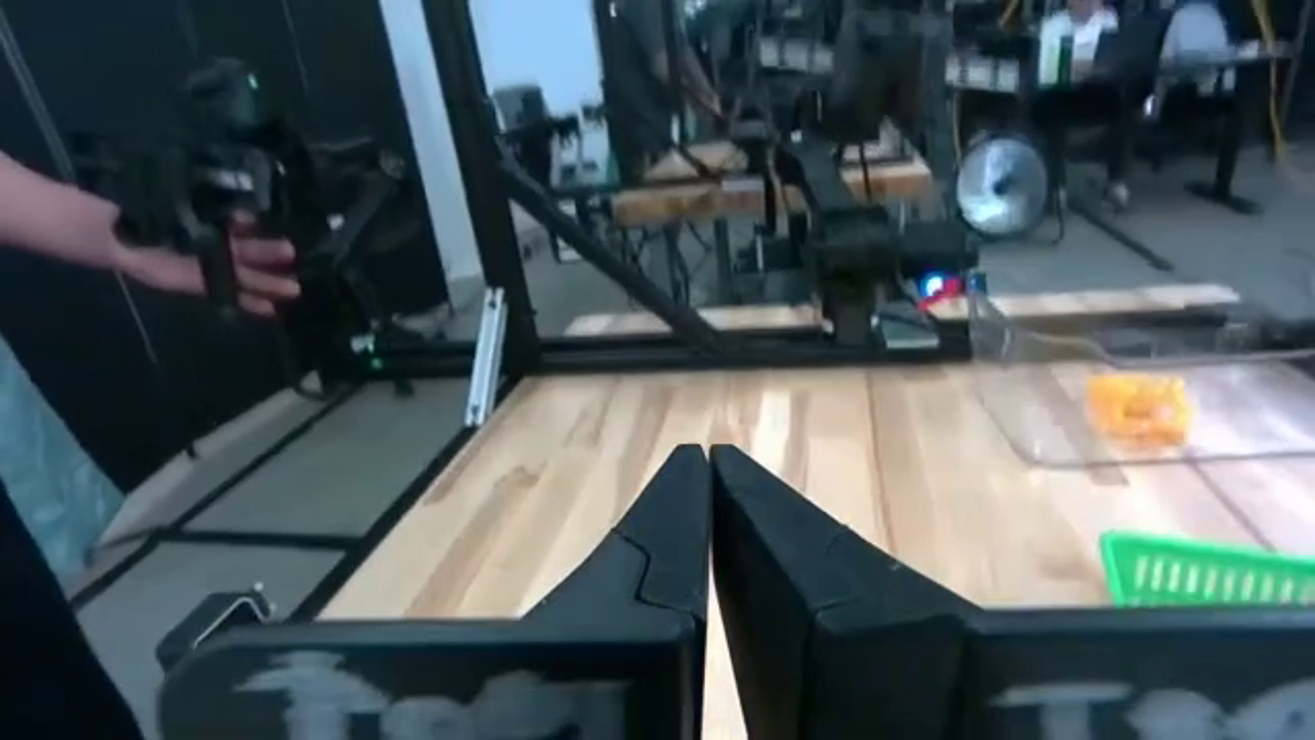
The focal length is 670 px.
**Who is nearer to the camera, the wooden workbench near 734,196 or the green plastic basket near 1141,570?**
The green plastic basket

